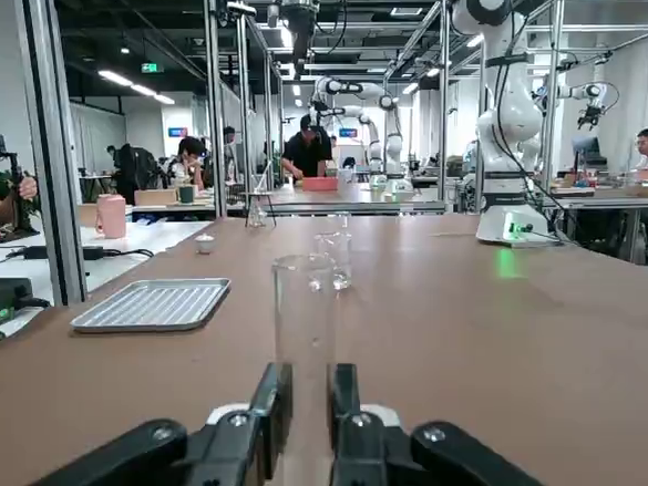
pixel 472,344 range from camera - 56 centimeters.
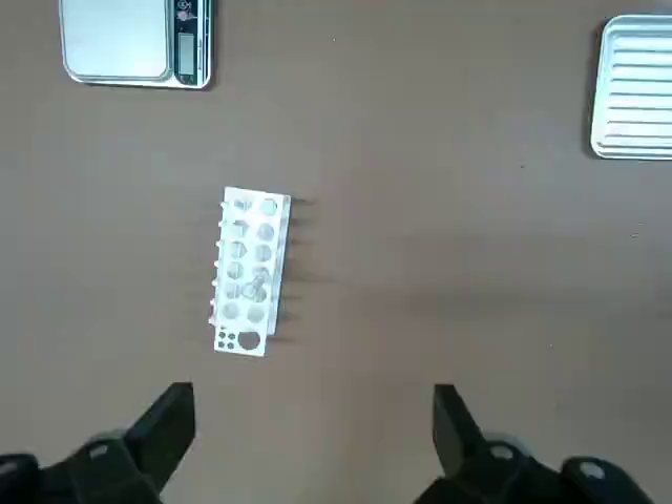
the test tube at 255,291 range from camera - 54 centimeters.
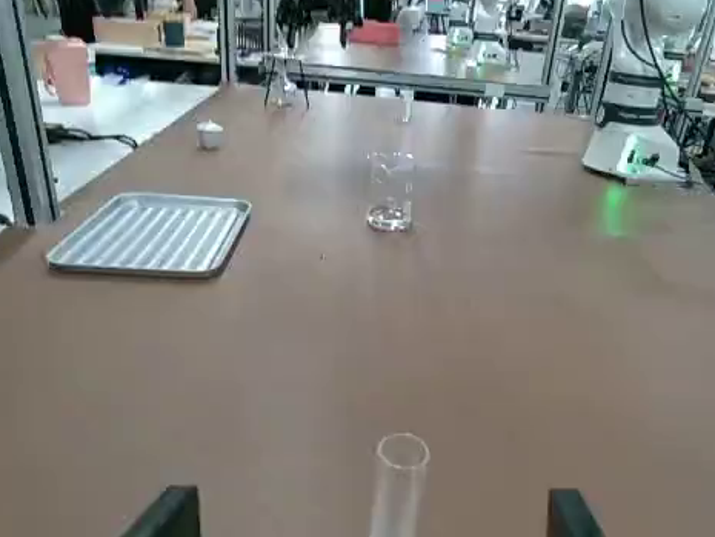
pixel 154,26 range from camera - 264 centimeters.
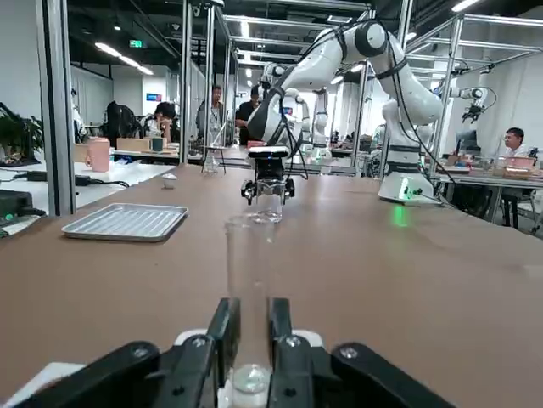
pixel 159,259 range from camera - 55 centimeters.
